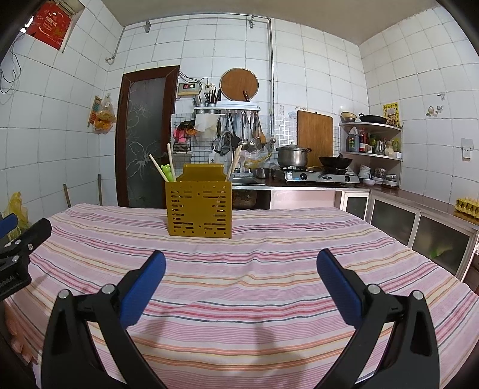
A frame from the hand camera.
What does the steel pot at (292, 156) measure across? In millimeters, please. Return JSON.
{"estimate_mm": 235}
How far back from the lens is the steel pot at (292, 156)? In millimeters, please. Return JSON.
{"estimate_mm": 1349}
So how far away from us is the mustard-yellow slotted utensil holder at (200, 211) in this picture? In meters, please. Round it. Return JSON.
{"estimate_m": 0.41}
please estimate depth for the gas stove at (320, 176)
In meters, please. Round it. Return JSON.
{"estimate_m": 1.30}
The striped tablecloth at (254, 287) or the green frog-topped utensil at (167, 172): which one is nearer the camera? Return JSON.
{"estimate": "striped tablecloth"}
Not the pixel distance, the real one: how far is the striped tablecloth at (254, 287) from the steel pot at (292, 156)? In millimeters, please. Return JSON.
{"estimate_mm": 1247}
